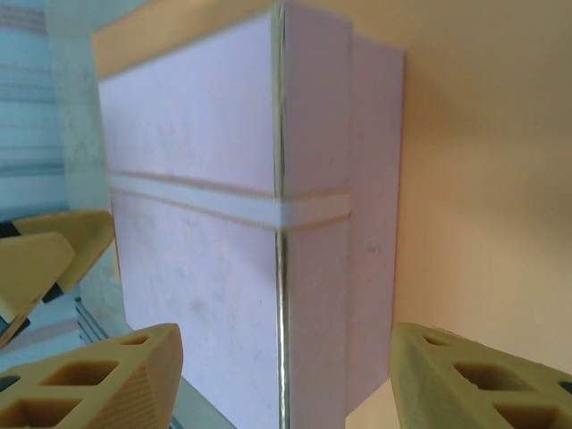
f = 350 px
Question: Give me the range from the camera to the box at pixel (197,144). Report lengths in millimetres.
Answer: 126mm

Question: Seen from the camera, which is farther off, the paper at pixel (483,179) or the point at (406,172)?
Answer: the point at (406,172)

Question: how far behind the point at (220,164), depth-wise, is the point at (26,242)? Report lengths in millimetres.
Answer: 44mm

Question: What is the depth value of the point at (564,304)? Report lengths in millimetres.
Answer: 111mm

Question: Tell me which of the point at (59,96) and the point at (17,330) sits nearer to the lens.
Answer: the point at (17,330)

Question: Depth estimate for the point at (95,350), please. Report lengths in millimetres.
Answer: 75mm

